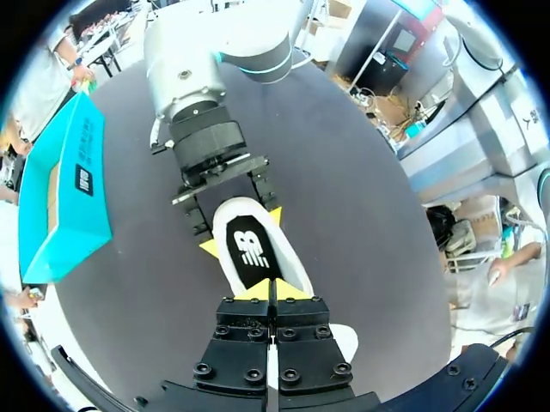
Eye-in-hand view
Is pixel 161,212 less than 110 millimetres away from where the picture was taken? Nope
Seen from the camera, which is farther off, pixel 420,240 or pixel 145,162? pixel 420,240
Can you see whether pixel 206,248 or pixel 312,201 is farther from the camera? pixel 312,201
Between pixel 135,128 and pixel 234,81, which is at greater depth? pixel 234,81
